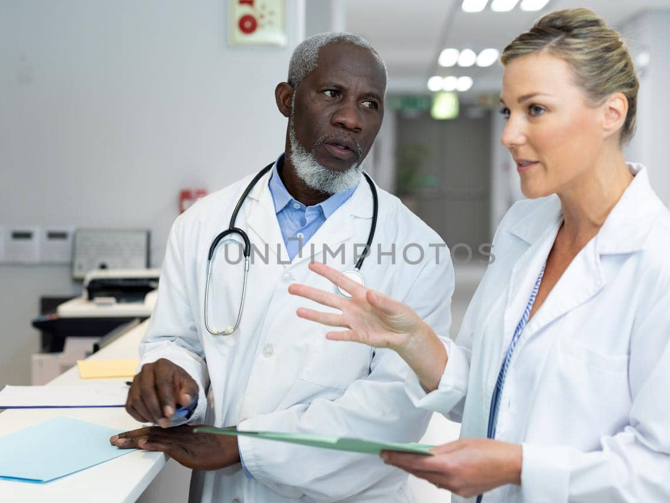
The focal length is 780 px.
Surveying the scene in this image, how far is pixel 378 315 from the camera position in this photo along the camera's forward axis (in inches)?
47.7

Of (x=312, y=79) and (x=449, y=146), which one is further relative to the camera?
(x=449, y=146)

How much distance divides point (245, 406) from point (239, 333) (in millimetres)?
142

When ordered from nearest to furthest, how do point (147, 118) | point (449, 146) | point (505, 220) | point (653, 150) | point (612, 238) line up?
point (612, 238), point (505, 220), point (147, 118), point (653, 150), point (449, 146)

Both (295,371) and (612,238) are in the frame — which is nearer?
(612,238)

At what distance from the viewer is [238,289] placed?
1516 millimetres

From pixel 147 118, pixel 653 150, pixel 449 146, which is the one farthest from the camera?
pixel 449 146

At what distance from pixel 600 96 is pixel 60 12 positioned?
2.81m

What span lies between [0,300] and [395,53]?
18.6ft

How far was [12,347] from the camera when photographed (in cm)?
347

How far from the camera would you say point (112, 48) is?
3343 millimetres

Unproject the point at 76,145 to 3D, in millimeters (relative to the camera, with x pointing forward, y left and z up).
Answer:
(3379, 1109, 453)

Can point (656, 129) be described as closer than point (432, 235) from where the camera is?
No

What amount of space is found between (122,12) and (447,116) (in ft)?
27.3

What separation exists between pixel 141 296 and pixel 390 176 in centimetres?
1010

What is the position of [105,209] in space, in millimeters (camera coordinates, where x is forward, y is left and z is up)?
(3405, 994, 182)

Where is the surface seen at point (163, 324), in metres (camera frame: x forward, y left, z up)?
(1.58, 0.34, -0.15)

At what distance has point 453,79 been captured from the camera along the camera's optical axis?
987cm

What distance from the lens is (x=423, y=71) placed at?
9.49 meters

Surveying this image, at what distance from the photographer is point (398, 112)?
505 inches

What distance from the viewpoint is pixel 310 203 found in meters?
1.66

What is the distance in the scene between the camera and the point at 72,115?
11.1 feet

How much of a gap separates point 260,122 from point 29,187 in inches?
40.6
